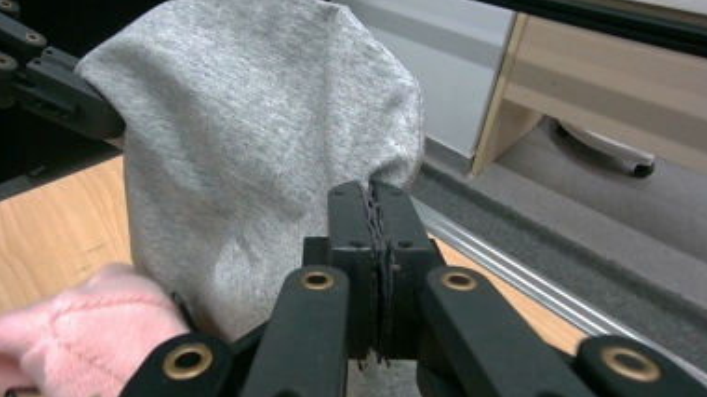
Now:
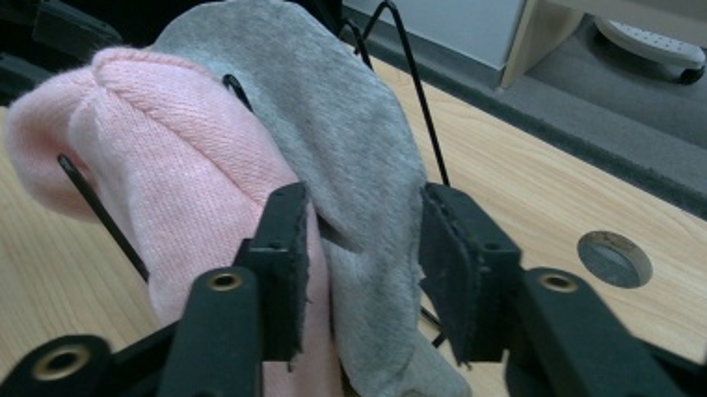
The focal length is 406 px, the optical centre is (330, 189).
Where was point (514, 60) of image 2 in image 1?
[483, 150]
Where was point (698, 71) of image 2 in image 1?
[649, 167]
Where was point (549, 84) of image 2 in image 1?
[516, 172]
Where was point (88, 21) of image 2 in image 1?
moved
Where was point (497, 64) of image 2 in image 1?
[468, 152]
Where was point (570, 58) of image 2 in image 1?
[535, 148]
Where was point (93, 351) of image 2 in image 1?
on the gripper
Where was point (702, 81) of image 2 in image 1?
[653, 175]
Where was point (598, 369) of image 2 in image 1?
on the gripper
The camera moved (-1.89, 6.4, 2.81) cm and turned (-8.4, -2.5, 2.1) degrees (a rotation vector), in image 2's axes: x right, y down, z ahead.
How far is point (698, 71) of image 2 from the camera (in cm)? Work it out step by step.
In image 1: (649, 167)
Lens distortion: small
Corrected for the turn = (649, 167) rotated by (8.4, 2.5, -2.1) degrees = (684, 92)
Shift in y = 92 - 71 = 21 px
Pixels from centre = 92 - 189 = -97 px
Depth = (focal length * move down - pixels from centre * move ahead) / shift = (406 * 6.4 - (-97) * 2.81) / 21 = (2598.4 - (-272.57)) / 21 = 2870.97 / 21 = 136.7 cm
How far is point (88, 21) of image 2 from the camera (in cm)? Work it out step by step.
In image 1: it moved, so can't triangulate
Estimated depth ~ 21.6 cm
